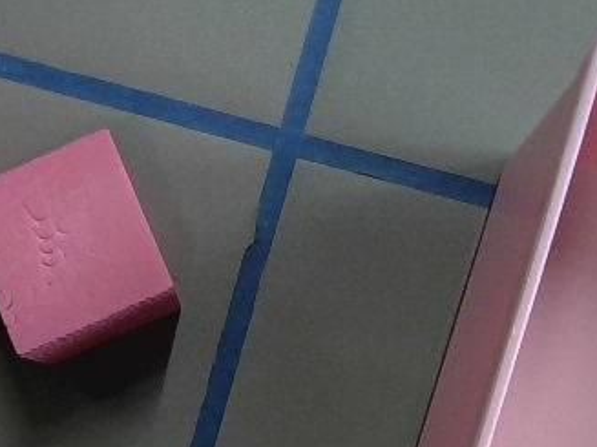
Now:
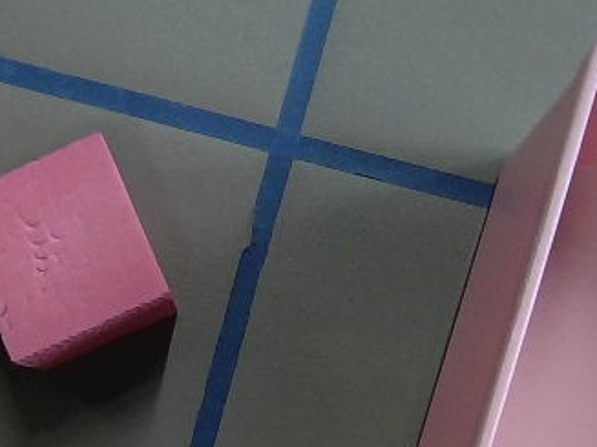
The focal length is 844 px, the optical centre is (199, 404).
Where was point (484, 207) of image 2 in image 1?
[486, 206]
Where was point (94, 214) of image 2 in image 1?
[99, 209]
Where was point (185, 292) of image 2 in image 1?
[189, 288]
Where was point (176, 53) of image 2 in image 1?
[181, 53]
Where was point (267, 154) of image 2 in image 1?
[271, 153]
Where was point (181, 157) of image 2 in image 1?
[186, 156]
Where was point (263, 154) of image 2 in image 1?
[267, 153]
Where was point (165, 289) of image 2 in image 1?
[169, 284]
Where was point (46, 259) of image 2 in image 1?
[52, 254]
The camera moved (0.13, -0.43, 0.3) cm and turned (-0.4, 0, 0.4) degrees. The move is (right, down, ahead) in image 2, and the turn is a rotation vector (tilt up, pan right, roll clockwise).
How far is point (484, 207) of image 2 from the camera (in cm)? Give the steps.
Same point in image 1: (486, 206)
Lens distortion: small
Corrected for the turn = (486, 206) rotated by (0.4, 0, -0.4) degrees = (485, 198)
Parallax in y = 198 - 207 = -9 px, too small to triangulate
Depth by eye ~ 34.3 cm
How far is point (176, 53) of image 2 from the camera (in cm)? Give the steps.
Same point in image 1: (181, 53)
Lens distortion: small
Corrected for the turn = (181, 53) rotated by (0.4, 0, -0.4) degrees = (178, 46)
Parallax in y = 46 - 53 = -7 px, too small to triangulate
Depth by eye ~ 34.6 cm
